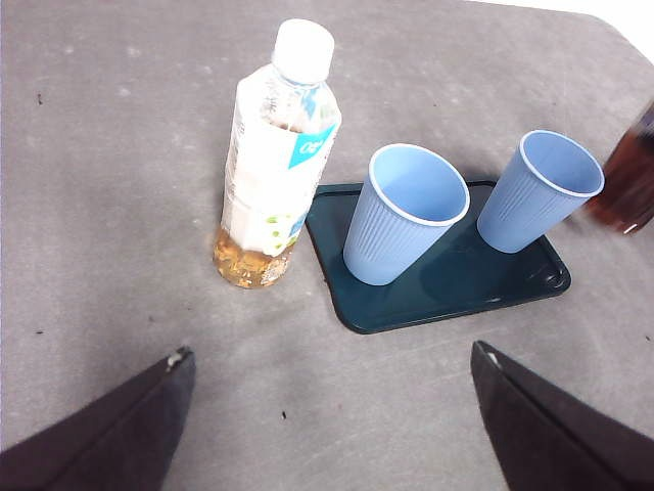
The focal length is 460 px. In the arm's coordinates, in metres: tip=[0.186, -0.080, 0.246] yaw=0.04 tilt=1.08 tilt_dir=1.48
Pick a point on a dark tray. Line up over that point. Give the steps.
Dark tray: pixel (449, 281)
Going straight down, the gripper lands: below the image
Gap right in the image ≈ 0.162 m
Gap up in the image ≈ 0.206 m
Image right, in the arm's axes = (cos(yaw), sin(yaw)) = (cos(0.04), sin(0.04)) = (0.999, 0.040)
Image up, in the arm's axes = (-sin(yaw), cos(yaw)) = (-0.040, 0.999)
Move = gap right × image right + gap up × image up = 0.162 × (0.999, 0.040) + 0.206 × (-0.040, 0.999) = (0.154, 0.212) m
Target = tip + move = (0.186, -0.080) + (0.154, 0.212) = (0.340, 0.132) m
Length of the move = √(0.154² + 0.212²) = 0.262 m
Lined up to begin with (within 0.02 m)? 0.262 ≥ 0.02, so no
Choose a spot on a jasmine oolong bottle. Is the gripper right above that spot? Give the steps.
Jasmine oolong bottle: pixel (275, 164)
Going straight down, the gripper lands: below the image
Gap right in the image ≈ -0.020 m
Gap up in the image ≈ 0.153 m
Image right, in the arm's axes = (cos(yaw), sin(yaw)) = (cos(0.04), sin(0.04)) = (0.999, 0.040)
Image up, in the arm's axes = (-sin(yaw), cos(yaw)) = (-0.040, 0.999)
Move = gap right × image right + gap up × image up = -0.020 × (0.999, 0.040) + 0.153 × (-0.040, 0.999) = (-0.026, 0.152) m
Target = tip + move = (0.186, -0.080) + (-0.026, 0.152) = (0.160, 0.072) m
Length of the move = √((-0.026)² + 0.152²) = 0.154 m
Lined up (within 0.02 m)? 0.154 ≥ 0.02, so no
